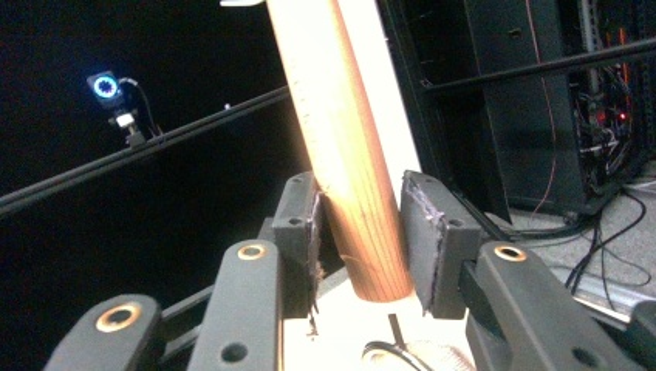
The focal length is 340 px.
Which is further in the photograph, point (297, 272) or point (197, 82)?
point (197, 82)

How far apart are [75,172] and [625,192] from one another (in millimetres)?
2238

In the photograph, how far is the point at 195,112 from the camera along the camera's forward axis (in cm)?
113.3

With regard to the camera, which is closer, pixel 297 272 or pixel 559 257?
pixel 297 272

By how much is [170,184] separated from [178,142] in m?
0.142

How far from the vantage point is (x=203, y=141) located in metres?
1.155

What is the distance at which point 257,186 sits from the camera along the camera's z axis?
1.270 meters

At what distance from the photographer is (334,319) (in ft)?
1.848

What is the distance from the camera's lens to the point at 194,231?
1178 millimetres

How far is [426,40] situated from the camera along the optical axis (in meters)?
1.378

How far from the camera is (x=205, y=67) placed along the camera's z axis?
1.134 metres

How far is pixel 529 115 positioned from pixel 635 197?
2.142 ft

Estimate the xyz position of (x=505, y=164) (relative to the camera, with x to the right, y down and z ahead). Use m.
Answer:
(0.849, -0.098, 1.600)

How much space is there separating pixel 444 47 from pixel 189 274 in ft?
4.290

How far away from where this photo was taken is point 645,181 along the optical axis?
156.9 cm

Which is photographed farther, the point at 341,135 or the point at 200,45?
the point at 200,45

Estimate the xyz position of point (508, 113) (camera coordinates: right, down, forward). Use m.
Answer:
(0.808, -0.320, 1.496)

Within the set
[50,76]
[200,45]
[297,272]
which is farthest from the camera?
[200,45]

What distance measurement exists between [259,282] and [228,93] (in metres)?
1.216

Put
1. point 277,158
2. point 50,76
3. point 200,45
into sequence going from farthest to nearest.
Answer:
1. point 277,158
2. point 200,45
3. point 50,76

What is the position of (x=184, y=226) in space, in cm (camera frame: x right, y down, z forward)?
(-49.3, 14.3, 116.0)

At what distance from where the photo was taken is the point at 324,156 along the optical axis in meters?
0.096

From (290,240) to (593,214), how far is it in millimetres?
1773
